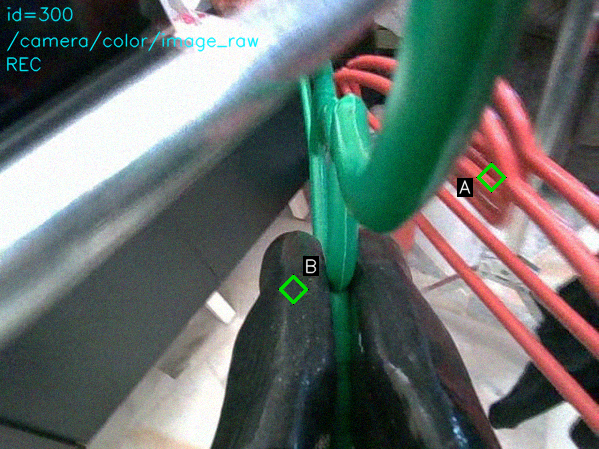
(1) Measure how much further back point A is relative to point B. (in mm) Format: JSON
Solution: {"result_mm": 89}
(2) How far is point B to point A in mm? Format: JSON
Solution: {"result_mm": 122}
